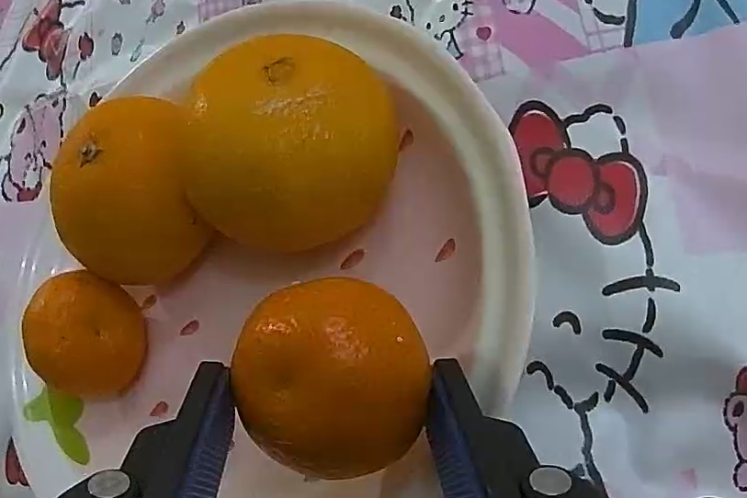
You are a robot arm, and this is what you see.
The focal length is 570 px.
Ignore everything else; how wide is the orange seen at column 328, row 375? 3.9 cm
